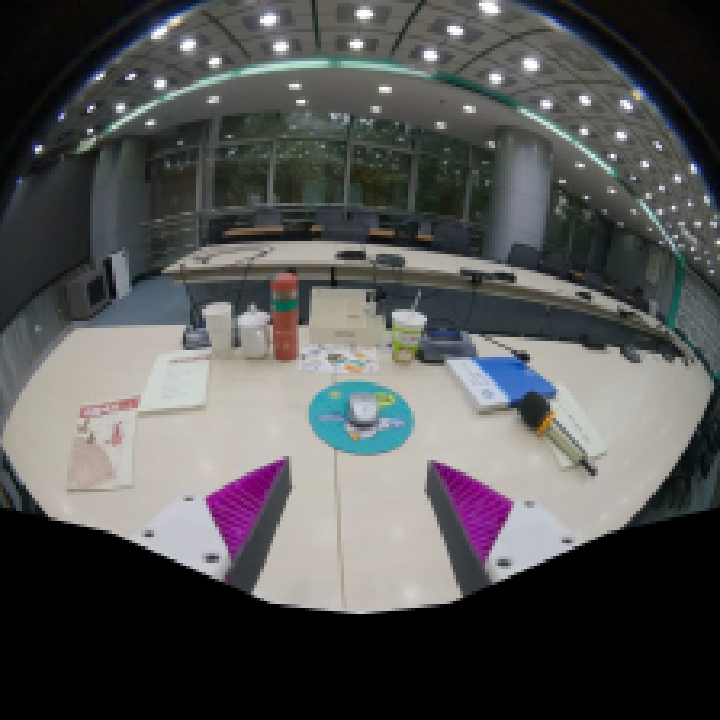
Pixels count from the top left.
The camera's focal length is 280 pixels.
depth reading for the surface at <188, 236> ... 13.8ft
the surface at <396, 486>/the surface at <278, 136> farther from lens ... The surface at <278, 136>
straight-line distance the surface at <409, 358> to the surface at <580, 220> ... 29.3ft
the surface at <580, 220> range from camera ... 18.0ft
distance from the surface at <168, 364> to the surface at <188, 236> ... 16.6ft
the surface at <438, 216> camera distance ... 17.0ft
distance camera to the surface at <168, 364> ... 2.1ft
